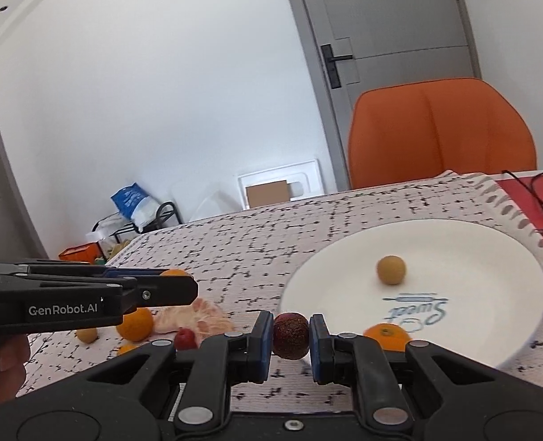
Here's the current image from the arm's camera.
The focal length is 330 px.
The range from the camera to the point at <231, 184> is 1931 mm.
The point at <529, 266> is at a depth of 192 mm.
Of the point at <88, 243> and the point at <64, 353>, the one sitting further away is the point at <88, 243>.
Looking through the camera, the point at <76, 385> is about 59 mm away.
